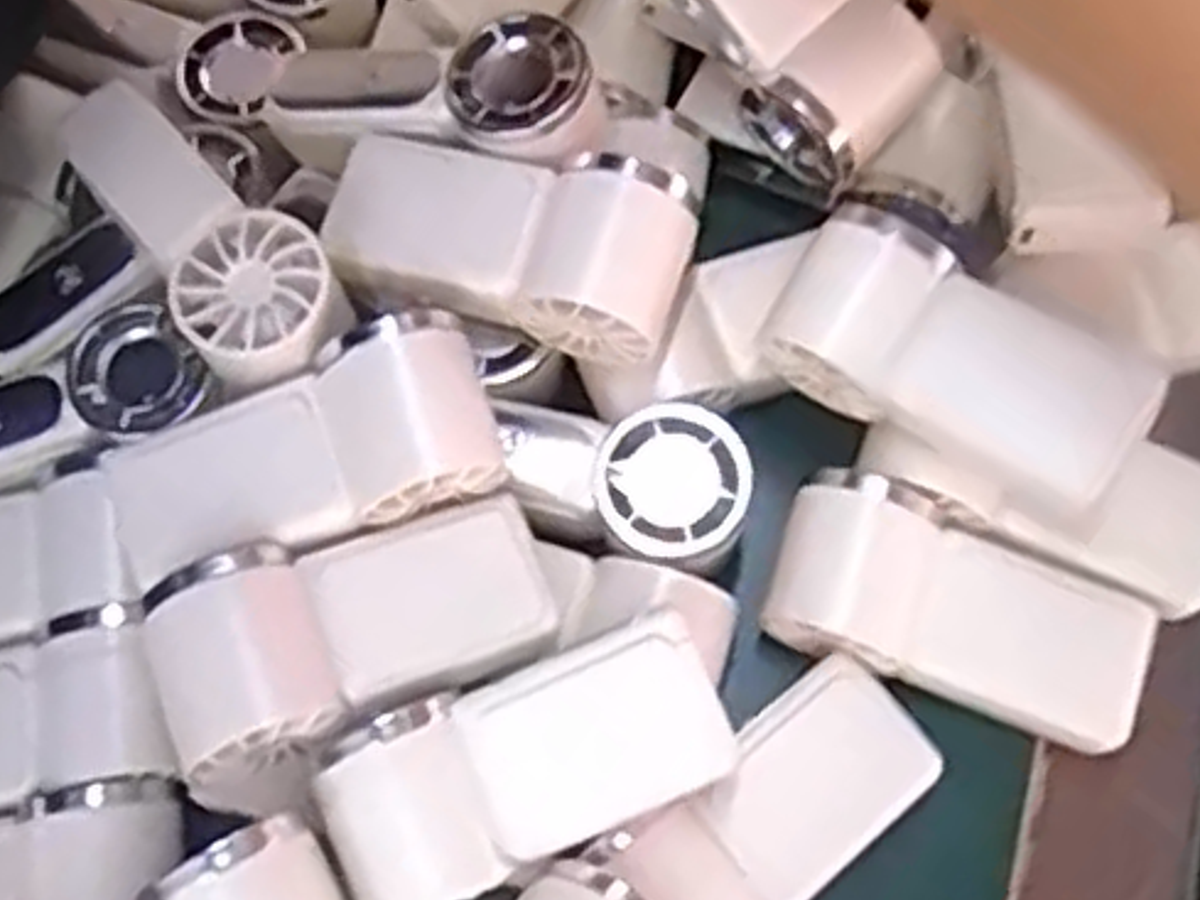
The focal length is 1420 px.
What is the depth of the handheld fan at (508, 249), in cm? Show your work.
Edge pixels: (342, 172), (682, 283)
Real size: about 9.5 cm
Size in pixels = sqrt((682 - 342)^2 + (283 - 172)^2) = 358 px
Depth = focal length * real size / size in pixels = 1420 * 9.5 / 358 = 37.7 cm
